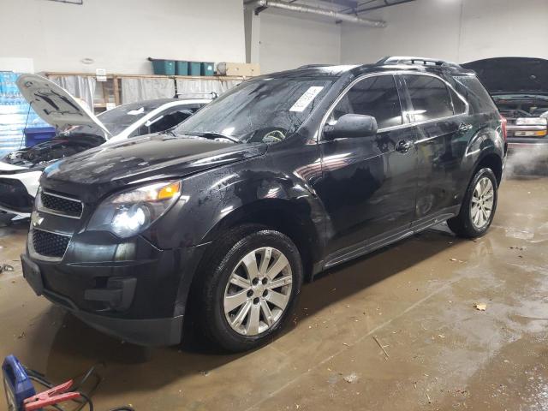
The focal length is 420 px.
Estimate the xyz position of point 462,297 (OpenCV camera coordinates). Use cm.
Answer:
(136, 66, 304)

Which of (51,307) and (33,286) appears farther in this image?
(51,307)

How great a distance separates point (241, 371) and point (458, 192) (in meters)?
2.50

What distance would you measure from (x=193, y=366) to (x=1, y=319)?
151 cm

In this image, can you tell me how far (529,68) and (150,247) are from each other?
7.72 metres

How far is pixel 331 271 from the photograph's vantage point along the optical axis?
353cm

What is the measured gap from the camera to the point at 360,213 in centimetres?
281

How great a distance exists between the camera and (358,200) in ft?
9.07

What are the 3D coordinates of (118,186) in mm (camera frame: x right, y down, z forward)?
(-739, -92, 2008)

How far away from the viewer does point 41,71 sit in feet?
27.0

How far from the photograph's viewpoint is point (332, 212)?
2621mm

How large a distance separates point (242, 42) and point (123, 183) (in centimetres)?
1028

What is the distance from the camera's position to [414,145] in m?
3.13

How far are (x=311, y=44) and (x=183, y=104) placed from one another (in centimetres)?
1215

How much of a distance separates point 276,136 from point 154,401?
5.17ft

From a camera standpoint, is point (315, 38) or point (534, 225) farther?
point (315, 38)

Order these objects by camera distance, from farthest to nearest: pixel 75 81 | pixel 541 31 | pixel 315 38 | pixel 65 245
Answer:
pixel 315 38 > pixel 541 31 > pixel 75 81 > pixel 65 245

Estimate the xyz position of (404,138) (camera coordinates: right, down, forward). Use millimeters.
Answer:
(951, -490, 3074)

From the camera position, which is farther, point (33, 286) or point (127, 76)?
point (127, 76)

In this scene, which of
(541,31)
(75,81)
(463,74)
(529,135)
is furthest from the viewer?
(541,31)

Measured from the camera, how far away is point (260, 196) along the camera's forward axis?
2.24 m

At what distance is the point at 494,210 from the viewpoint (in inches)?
170

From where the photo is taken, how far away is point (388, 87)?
312cm
